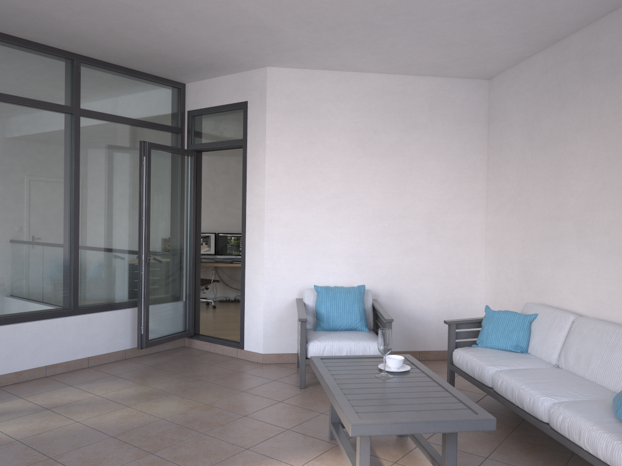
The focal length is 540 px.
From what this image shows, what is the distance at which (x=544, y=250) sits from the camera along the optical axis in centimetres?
454

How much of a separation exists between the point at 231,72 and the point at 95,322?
279cm

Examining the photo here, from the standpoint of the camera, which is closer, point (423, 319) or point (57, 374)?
point (57, 374)

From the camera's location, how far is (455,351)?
436 centimetres

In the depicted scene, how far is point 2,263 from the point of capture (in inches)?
176

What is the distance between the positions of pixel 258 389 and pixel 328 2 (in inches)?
120

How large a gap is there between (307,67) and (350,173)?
1112 millimetres

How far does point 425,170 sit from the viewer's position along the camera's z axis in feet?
18.0

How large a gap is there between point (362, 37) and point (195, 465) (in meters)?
3.36

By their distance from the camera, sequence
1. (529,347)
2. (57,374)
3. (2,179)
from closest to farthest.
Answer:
(529,347) < (2,179) < (57,374)

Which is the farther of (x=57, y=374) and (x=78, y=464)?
(x=57, y=374)

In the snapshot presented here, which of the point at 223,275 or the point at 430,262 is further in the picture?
the point at 223,275

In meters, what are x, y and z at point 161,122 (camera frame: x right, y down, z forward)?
(-1.58, -1.18, 5.72)

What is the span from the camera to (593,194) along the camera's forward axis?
393cm

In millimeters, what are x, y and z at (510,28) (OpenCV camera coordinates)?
(1520, -1561, 4102)

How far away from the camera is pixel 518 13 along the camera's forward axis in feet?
12.5

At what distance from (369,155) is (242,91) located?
144cm

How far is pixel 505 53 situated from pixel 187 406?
394cm

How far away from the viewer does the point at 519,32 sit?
165 inches

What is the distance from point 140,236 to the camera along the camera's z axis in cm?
521

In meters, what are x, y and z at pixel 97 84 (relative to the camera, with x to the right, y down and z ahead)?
(-2.03, -1.42, 5.11)

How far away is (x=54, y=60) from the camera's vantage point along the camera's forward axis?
4.77m

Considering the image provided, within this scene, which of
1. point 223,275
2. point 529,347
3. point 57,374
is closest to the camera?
point 529,347
